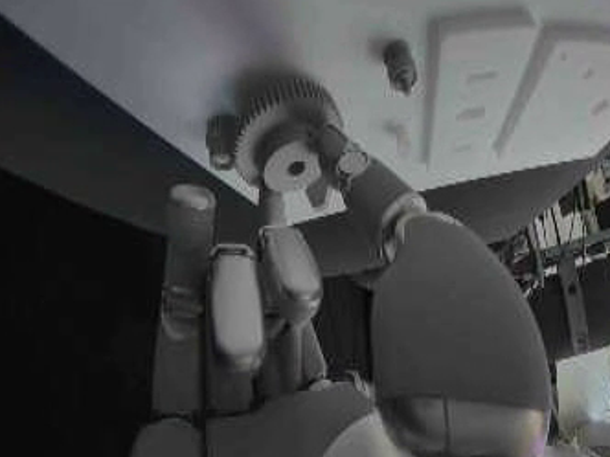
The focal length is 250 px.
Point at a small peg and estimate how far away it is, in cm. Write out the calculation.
Position in the image: (397, 61)
Edge pixels: (392, 42), (409, 94)
Size in pixels = sqrt((409 - 392)^2 + (94 - 42)^2) = 55 px
Real size: about 2.3 cm
Distance = focal length * real size / size in pixels = 250 * 2.3 / 55 = 10.5 cm
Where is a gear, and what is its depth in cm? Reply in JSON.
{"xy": [285, 133], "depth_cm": 12.1}
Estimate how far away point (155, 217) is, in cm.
24.1
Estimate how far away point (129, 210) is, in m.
0.216
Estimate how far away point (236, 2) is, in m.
0.074
